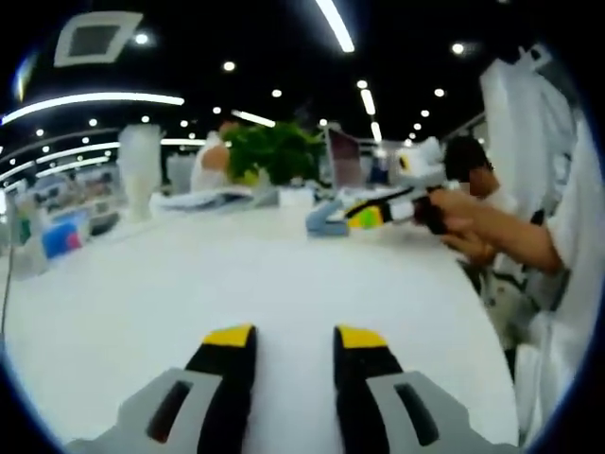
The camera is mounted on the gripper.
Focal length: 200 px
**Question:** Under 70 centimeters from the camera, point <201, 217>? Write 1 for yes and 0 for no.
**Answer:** 1

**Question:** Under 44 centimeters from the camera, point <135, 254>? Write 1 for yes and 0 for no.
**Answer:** 1

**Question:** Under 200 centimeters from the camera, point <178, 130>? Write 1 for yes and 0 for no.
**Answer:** 0

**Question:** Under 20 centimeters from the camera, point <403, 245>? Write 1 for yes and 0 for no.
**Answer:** 0

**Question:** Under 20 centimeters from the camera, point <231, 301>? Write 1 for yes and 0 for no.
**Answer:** 1

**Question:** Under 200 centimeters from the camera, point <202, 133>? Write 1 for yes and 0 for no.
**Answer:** 0

